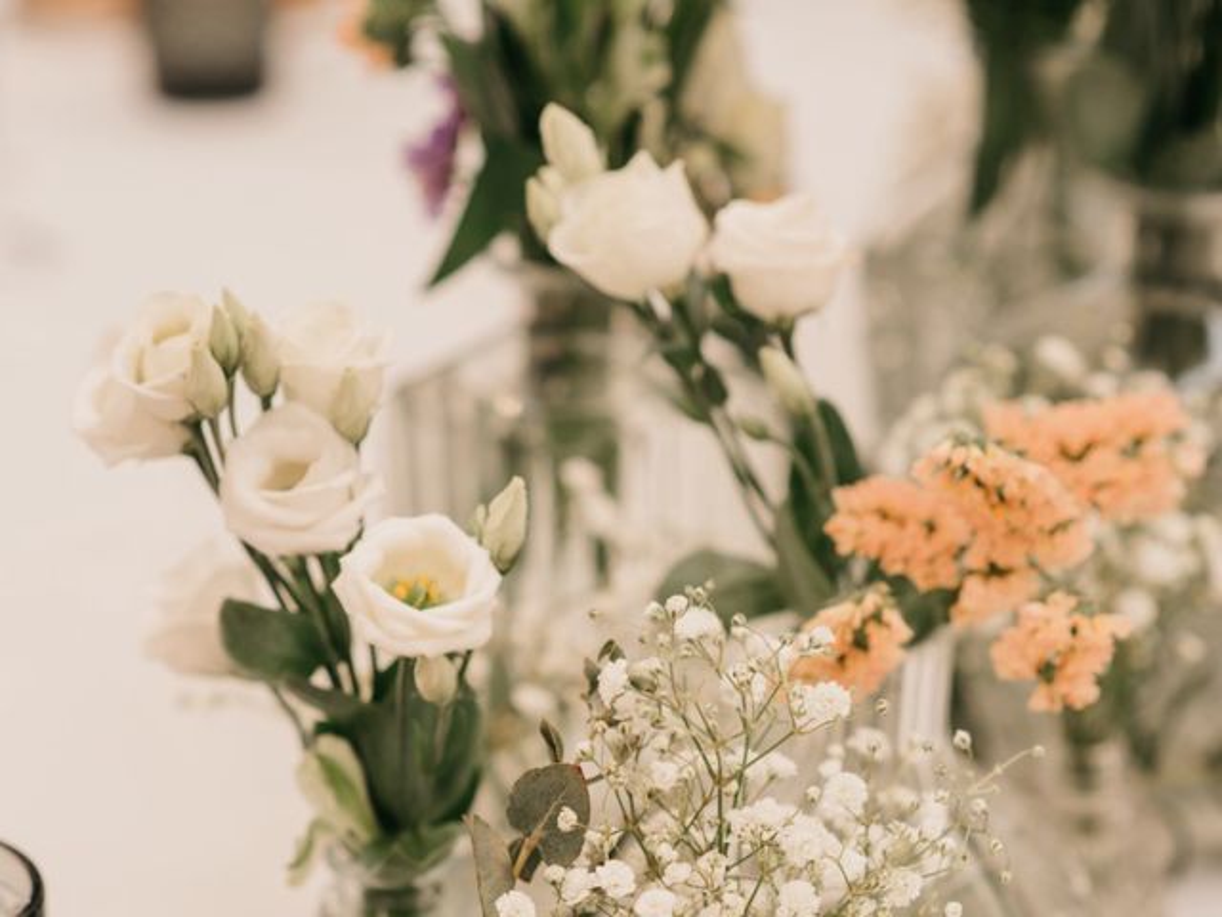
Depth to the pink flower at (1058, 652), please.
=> It's about 973 millimetres away.
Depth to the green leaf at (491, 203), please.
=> It's about 1264 millimetres away.
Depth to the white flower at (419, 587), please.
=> It's about 935 millimetres away.
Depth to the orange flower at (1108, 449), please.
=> It's about 1011 millimetres away.
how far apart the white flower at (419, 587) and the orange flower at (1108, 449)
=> approx 252 millimetres
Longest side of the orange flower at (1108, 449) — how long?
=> It's 78 millimetres long.
